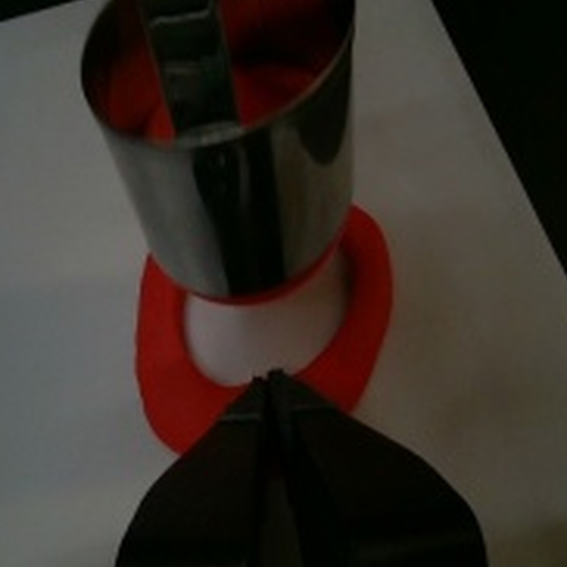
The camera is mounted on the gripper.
Give me the direct distance from the spot at 409,210 to the spot at 138,338. Give it in cm. Digits only. 8.9
So how far away from us is the spot at 397,225 in this picture? Give it in cm. Digits only. 15.6
Where along the depth axis is the spot at 366,338, counting from the camera? Give it in cm. Digits only. 13.7
